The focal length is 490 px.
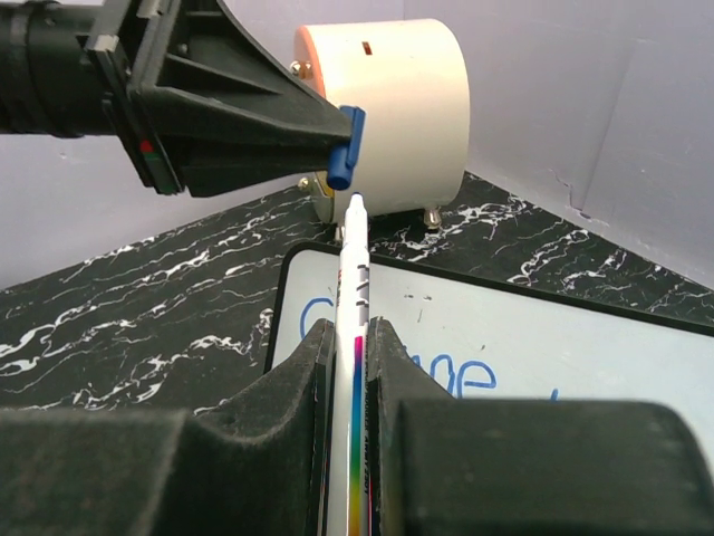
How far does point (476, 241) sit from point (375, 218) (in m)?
0.152

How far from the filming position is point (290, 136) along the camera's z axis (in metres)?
0.202

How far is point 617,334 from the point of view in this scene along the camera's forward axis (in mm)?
246

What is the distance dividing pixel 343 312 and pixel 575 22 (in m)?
0.616

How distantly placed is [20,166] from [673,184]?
79.8 cm

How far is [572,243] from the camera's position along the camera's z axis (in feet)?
2.063

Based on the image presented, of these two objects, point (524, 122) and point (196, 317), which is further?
point (524, 122)

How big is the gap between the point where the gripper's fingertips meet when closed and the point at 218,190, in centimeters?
11.9

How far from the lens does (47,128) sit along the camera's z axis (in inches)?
8.94

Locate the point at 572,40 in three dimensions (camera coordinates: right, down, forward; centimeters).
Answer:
(27.5, -28.9, 60.3)

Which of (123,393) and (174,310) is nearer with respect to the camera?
(123,393)

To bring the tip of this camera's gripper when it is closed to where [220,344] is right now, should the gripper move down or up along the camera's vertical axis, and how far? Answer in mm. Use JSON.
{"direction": "down", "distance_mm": 62}

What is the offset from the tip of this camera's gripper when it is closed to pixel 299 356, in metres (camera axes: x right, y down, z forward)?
(-0.012, 0.001, -0.038)

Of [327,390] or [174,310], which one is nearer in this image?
[327,390]

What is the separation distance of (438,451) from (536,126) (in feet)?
2.441

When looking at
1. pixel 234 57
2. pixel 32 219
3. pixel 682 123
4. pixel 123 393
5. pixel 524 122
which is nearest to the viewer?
pixel 234 57

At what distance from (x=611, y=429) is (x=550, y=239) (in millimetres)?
658

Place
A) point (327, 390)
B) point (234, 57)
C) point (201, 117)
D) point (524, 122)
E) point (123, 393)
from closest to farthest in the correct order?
1. point (327, 390)
2. point (201, 117)
3. point (234, 57)
4. point (123, 393)
5. point (524, 122)

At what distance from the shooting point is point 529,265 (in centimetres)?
59.9

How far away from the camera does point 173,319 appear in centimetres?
55.4

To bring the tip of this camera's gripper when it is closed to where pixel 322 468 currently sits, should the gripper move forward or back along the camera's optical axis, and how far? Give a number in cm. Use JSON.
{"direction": "back", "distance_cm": 4.9}

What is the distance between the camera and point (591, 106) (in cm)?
61.4

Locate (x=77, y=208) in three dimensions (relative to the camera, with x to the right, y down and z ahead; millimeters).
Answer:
(-380, -81, 673)

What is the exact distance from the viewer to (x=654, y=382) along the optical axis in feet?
0.786

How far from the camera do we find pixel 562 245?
0.627m

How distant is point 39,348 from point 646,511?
24.52 inches

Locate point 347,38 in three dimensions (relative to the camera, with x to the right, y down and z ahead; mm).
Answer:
(-10, -253, 536)
